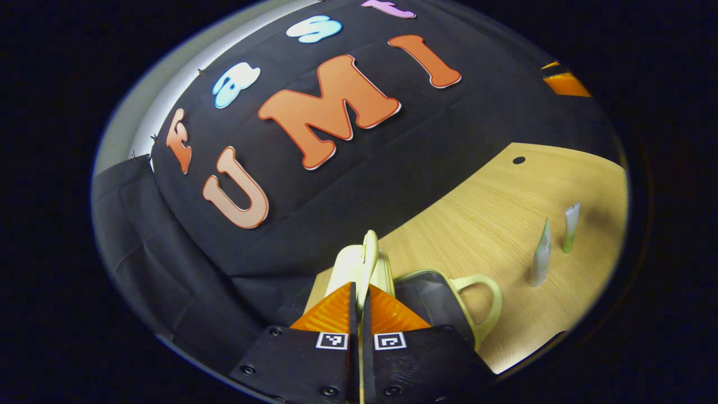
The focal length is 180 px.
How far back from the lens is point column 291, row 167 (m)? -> Around 0.554 m.
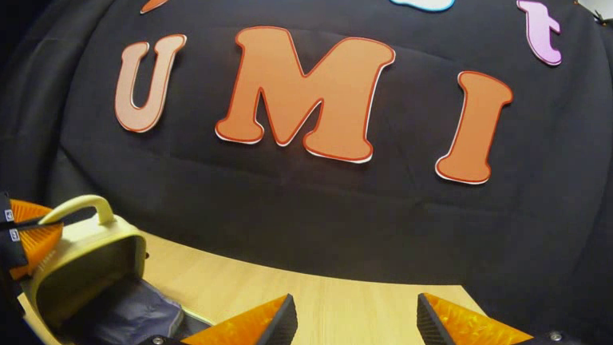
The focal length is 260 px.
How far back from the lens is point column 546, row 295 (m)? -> Around 0.539 m.
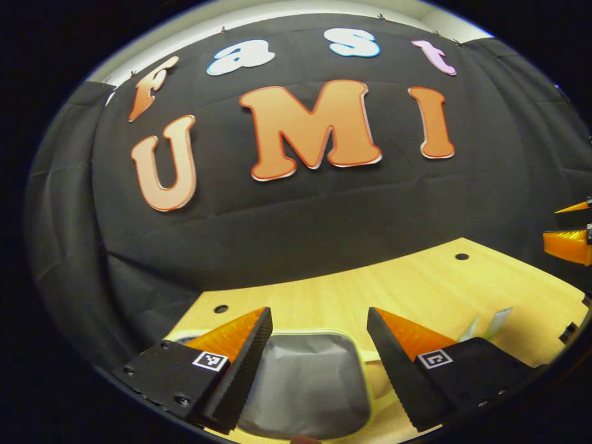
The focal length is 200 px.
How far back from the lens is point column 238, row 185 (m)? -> Around 0.557 m.
